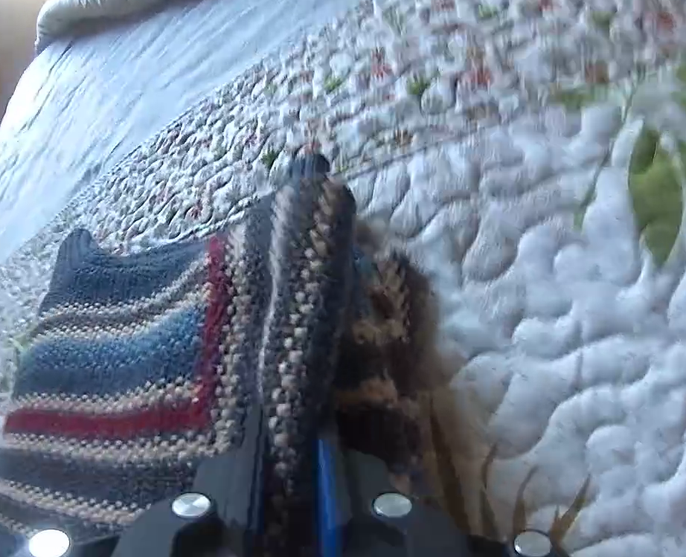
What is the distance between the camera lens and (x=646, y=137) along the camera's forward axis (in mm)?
142

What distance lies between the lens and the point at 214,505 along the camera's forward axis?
0.247ft

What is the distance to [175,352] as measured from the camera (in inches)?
5.74

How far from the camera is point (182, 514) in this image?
2.76 inches

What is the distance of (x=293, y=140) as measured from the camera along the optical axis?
26.2 cm

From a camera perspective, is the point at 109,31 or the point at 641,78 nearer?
the point at 641,78

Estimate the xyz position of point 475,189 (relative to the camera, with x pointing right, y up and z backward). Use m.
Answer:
(0.055, 0.037, -0.179)

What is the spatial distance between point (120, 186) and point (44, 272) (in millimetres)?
176

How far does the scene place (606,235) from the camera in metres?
0.141

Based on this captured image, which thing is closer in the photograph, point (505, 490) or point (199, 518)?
point (199, 518)

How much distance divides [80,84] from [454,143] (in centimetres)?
81.8

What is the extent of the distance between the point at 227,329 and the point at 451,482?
0.090 meters

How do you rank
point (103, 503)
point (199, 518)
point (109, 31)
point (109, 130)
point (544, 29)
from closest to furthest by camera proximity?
point (199, 518), point (103, 503), point (544, 29), point (109, 130), point (109, 31)

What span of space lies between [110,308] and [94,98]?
626mm

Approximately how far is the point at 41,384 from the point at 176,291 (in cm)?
8.9

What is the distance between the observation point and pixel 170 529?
65 millimetres

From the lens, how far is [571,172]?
0.515 ft

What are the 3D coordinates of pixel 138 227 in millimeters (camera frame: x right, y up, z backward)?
(-166, 44, -344)

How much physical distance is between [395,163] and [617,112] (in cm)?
10.6

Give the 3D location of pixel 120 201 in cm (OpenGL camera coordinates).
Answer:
(-20.7, 7.5, -38.7)

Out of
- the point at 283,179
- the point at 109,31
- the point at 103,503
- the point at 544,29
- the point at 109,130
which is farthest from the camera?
the point at 109,31

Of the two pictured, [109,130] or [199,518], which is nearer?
[199,518]

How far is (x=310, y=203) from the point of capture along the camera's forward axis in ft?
0.474
